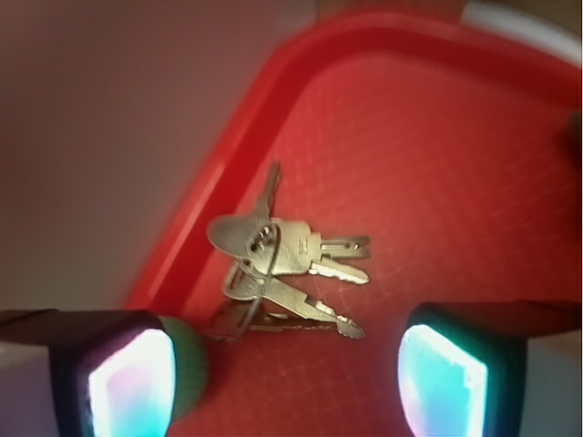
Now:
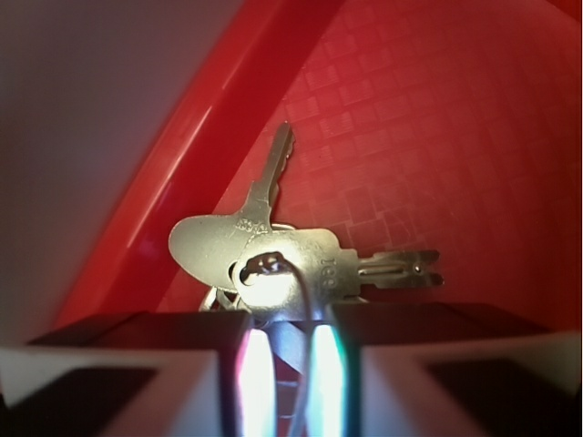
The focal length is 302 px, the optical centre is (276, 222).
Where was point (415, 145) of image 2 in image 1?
[352, 170]
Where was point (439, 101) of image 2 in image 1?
[365, 143]
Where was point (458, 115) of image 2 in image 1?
[377, 151]
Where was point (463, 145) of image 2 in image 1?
[380, 168]
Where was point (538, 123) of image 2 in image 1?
[427, 151]
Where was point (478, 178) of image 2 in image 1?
[390, 187]
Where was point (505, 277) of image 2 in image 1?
[411, 244]
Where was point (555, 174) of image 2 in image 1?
[439, 180]
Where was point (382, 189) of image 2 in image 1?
[333, 198]
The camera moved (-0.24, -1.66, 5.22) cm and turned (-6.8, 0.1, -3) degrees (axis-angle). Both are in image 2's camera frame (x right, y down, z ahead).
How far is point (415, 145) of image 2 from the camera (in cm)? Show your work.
In image 1: (352, 170)
Lens distortion: small
With the camera's turn undone = (352, 170) rotated by (6.8, -0.1, 3) degrees = (357, 136)
Disparity in x = 357 - 415 = -58 px
Pixels from centre = 357 - 276 = 81 px
Depth = (focal length * move right - pixels from centre * move ahead) / disparity = (302 * (-0.24) - 81 * 5.22) / (-58) = (-72.48 - 422.82) / (-58) = -495.3 / (-58) = 8.5 cm
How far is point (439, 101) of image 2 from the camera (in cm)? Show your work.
In image 1: (365, 143)
Lens distortion: small
With the camera's turn undone = (365, 143) rotated by (6.8, -0.1, 3) degrees = (373, 108)
Disparity in x = 373 - 439 = -66 px
Pixels from centre = 373 - 276 = 97 px
Depth = (focal length * move right - pixels from centre * move ahead) / disparity = (302 * (-0.24) - 97 * 5.22) / (-66) = (-72.48 - 506.34) / (-66) = -578.82 / (-66) = 8.8 cm
